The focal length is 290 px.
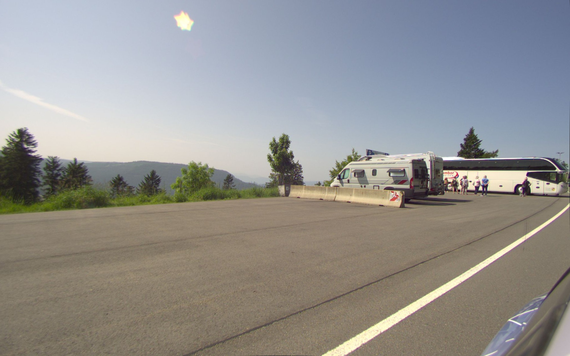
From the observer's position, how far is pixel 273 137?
23.6m

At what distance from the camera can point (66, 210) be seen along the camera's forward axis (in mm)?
12769

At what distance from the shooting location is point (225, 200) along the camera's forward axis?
17173mm

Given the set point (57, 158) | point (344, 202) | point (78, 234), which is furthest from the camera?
point (57, 158)

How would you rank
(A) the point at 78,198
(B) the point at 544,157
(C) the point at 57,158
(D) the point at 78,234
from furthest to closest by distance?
(C) the point at 57,158, (B) the point at 544,157, (A) the point at 78,198, (D) the point at 78,234

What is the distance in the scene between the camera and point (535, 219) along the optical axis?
10816 millimetres

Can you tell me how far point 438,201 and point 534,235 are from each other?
10488mm

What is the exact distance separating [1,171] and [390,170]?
8425cm

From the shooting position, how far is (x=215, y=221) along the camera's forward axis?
367 inches

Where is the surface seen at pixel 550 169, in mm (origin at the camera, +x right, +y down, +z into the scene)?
(23454, -432, 25699)

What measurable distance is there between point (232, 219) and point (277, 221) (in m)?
1.51

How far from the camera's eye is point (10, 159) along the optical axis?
73632 mm

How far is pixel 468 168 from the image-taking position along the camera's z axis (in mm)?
30504

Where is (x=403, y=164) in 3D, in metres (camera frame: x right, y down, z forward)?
(6.94, -0.57, 16.80)

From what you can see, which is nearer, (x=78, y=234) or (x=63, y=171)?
(x=78, y=234)

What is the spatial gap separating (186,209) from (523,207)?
54.7 feet

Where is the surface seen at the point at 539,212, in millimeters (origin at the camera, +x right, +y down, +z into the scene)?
(11193, 1590, 12763)

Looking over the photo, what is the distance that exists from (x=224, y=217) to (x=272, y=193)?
11289mm

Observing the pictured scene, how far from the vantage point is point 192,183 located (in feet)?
82.8

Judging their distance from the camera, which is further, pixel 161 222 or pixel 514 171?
pixel 514 171

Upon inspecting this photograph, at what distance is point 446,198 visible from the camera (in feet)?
67.4

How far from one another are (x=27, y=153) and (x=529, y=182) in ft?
326

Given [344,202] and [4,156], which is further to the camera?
[4,156]
